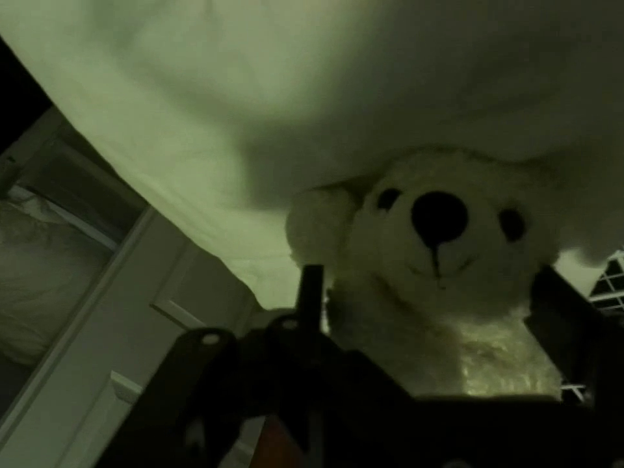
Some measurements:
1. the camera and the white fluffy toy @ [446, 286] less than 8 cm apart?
no
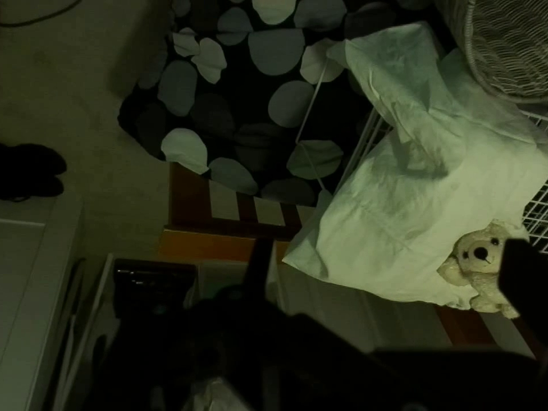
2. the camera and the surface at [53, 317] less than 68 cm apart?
no
